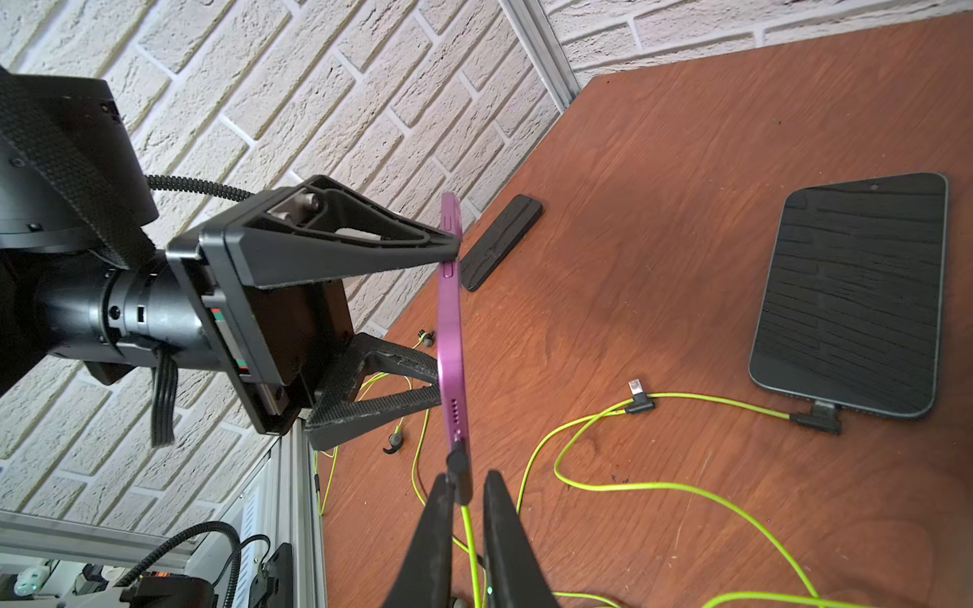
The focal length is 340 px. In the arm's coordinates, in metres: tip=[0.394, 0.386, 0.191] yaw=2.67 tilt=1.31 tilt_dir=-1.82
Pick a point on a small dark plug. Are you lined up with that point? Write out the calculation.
Small dark plug: at (459, 465)
Spot straight below the gripper: (667, 573)
Gap right in the picture ≈ 0.003 m
Gap up in the picture ≈ 0.003 m
Picture right, in the arm's axes = (cos(yaw), sin(yaw)) = (cos(2.67), sin(2.67)) = (-0.891, 0.454)
Picture up, in the arm's axes = (-sin(yaw), cos(yaw)) = (-0.454, -0.891)
Move = gap right × picture right + gap up × picture up = 0.003 × (-0.891, 0.454) + 0.003 × (-0.454, -0.891) = (-0.004, -0.001) m
New position = tip + move = (0.394, 0.386) + (-0.004, -0.001) = (0.390, 0.385) m
Length of the move = √((-0.004)² + (-0.001)²) = 0.004 m
Lined up (within 0.02 m)? 0.004 < 0.02, so yes
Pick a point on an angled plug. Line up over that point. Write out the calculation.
Angled plug: at (816, 418)
Spot straight below the gripper: (667, 573)
Gap right in the picture ≈ 0.097 m
Gap up in the picture ≈ 0.054 m
Picture right, in the arm's axes = (cos(yaw), sin(yaw)) = (cos(2.67), sin(2.67)) = (-0.891, 0.454)
Picture up, in the arm's axes = (-sin(yaw), cos(yaw)) = (-0.454, -0.891)
Move = gap right × picture right + gap up × picture up = 0.097 × (-0.891, 0.454) + 0.054 × (-0.454, -0.891) = (-0.111, -0.004) m
New position = tip + move = (0.394, 0.386) + (-0.111, -0.004) = (0.283, 0.382) m
Length of the move = √((-0.111)² + (-0.004)²) = 0.111 m
Lined up already (within 0.02 m)? 0.111 ≥ 0.02, so no
